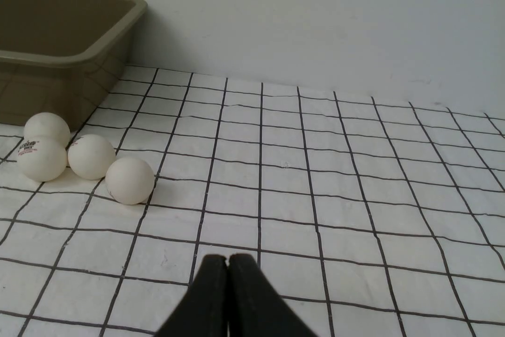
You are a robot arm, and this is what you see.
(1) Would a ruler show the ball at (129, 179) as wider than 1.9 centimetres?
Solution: yes
